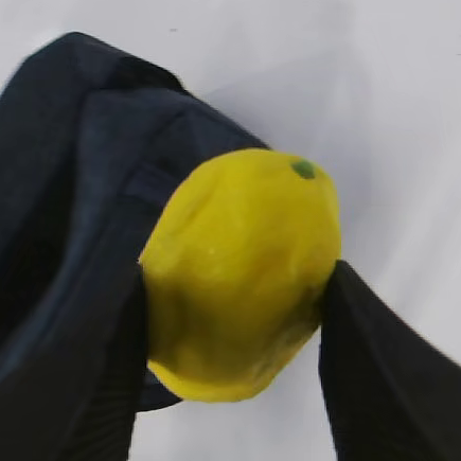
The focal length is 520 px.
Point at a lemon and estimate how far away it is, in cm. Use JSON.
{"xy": [245, 271], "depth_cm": 10.9}
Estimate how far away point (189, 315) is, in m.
0.112
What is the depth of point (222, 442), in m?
0.408
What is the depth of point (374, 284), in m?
0.385
